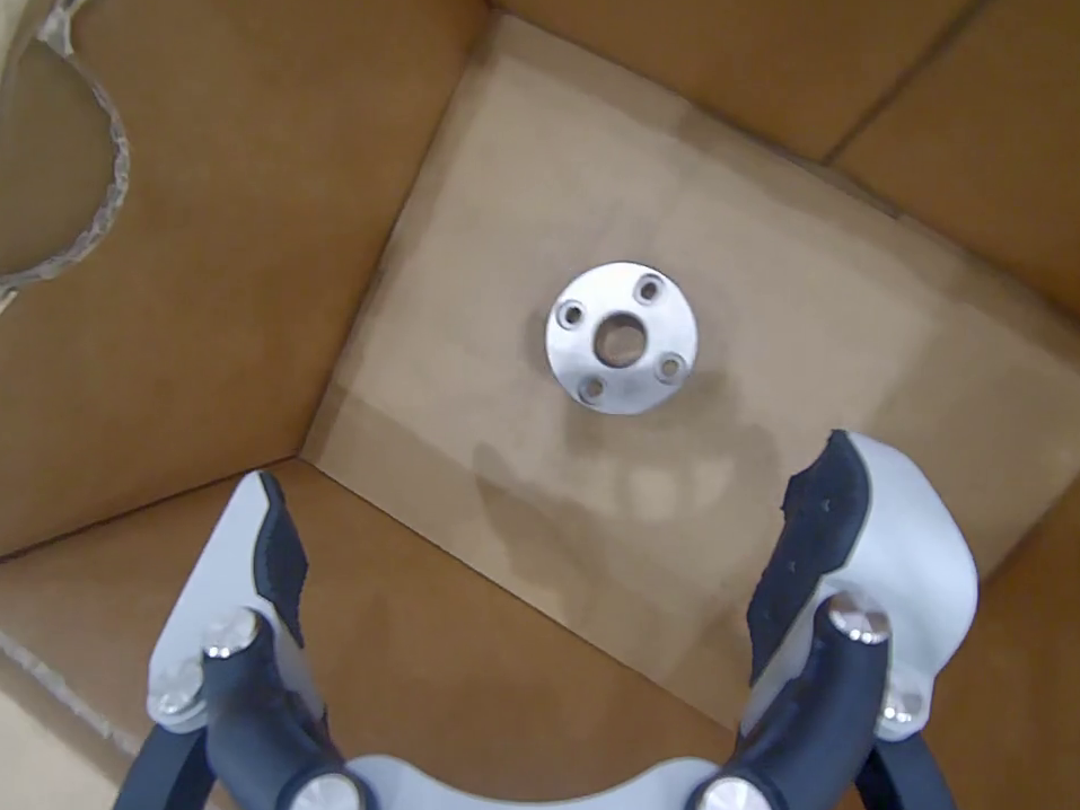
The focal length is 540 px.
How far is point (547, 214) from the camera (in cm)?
22.2
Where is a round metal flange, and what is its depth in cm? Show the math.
Position in the image: (623, 325)
Edges: (578, 278), (665, 400)
Apparent size = √((665 − 578)² + (400 − 278)²) = 150 px
Actual size ≈ 5.8 cm
Distance from the camera = focal length × actual size ÷ apparent size = 540 × 5.8 ÷ 150 = 20.9 cm
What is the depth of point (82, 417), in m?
0.147
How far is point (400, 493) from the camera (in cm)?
26.2
